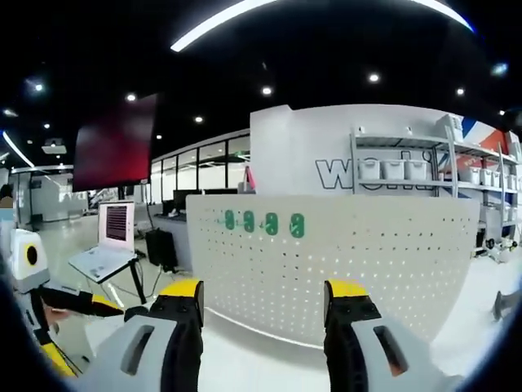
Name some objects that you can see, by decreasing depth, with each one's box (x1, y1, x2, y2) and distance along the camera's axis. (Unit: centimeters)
1. large black monitor: [174, 189, 201, 212]; 270.3 cm
2. white storage bin: [359, 159, 380, 180]; 177.2 cm
3. white storage bin: [381, 159, 405, 180]; 161.3 cm
4. white pegboard: [188, 195, 480, 346]; 34.7 cm

